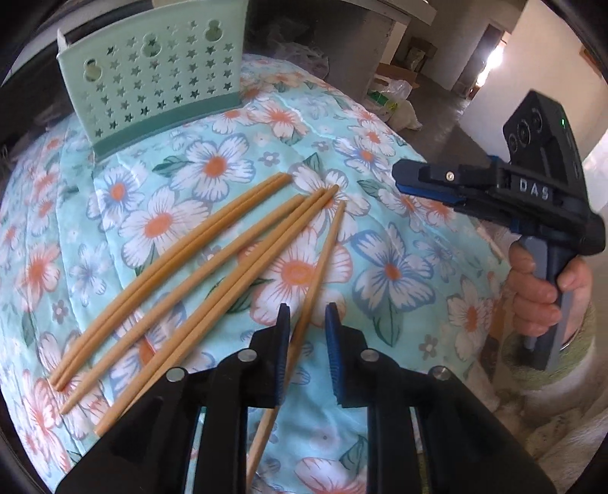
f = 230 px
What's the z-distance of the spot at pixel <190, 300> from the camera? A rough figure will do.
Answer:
123 mm.
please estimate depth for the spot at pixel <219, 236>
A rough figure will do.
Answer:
144 mm.
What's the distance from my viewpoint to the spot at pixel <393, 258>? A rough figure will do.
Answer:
166 mm.
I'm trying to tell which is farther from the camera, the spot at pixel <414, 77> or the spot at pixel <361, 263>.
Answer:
The spot at pixel <414, 77>.
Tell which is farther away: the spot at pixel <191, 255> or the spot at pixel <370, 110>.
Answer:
The spot at pixel <370, 110>.
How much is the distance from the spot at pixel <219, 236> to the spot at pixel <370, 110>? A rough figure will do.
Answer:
881 mm.
